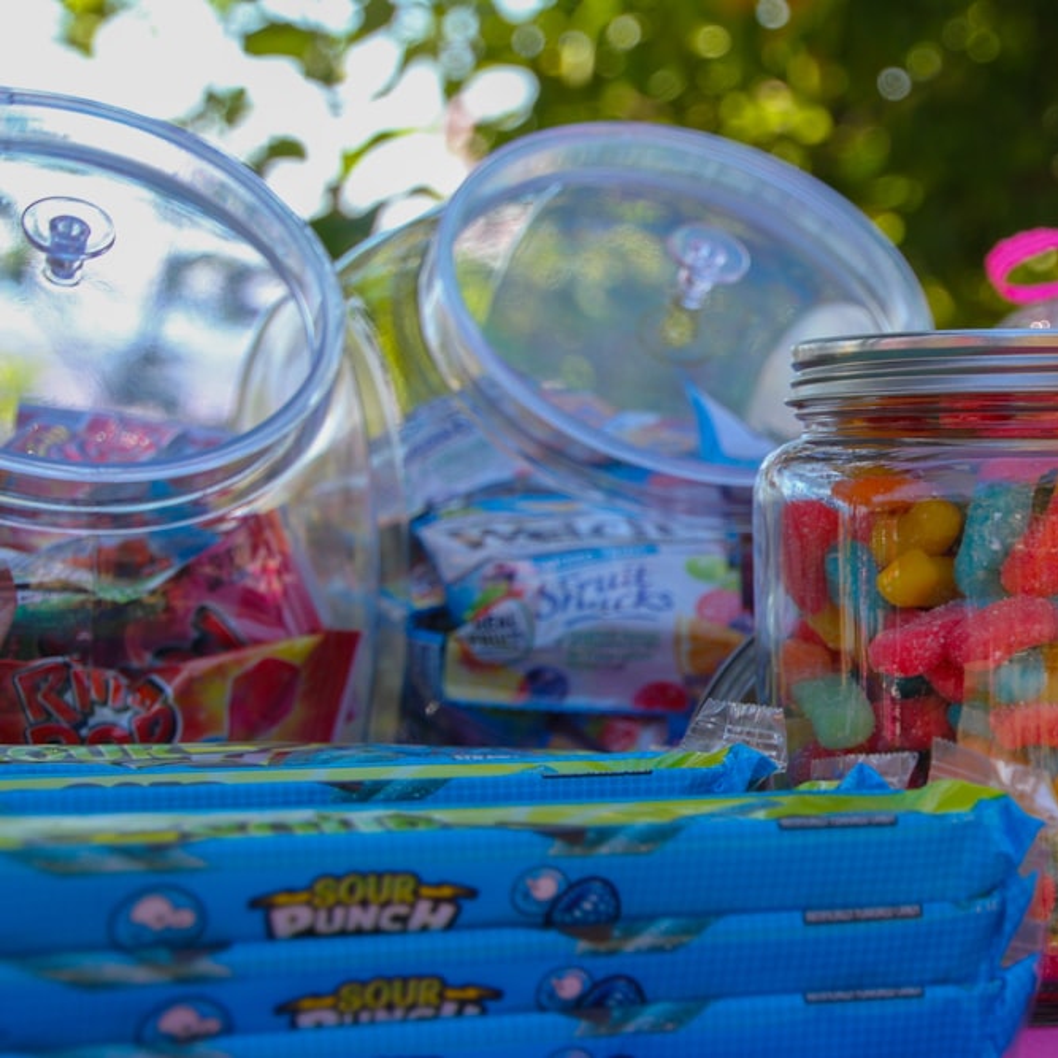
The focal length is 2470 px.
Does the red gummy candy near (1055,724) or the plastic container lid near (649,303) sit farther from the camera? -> the plastic container lid
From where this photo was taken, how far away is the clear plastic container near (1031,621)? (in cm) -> 51.1cm
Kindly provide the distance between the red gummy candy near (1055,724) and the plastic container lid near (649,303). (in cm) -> 28.4cm
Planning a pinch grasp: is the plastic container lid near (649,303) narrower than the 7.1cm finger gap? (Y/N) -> N
